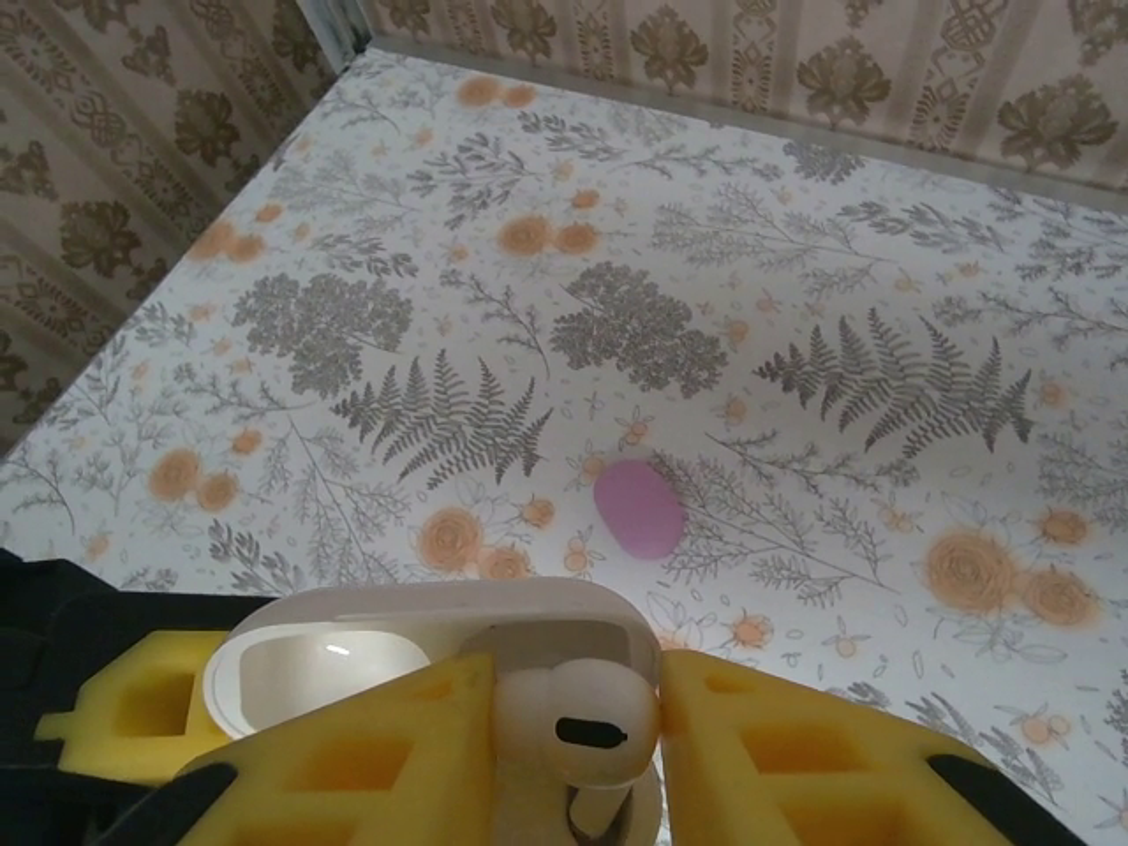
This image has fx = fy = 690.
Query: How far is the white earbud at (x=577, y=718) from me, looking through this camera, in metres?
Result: About 0.085 m.
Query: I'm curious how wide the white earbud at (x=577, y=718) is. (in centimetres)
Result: About 2.0 cm.
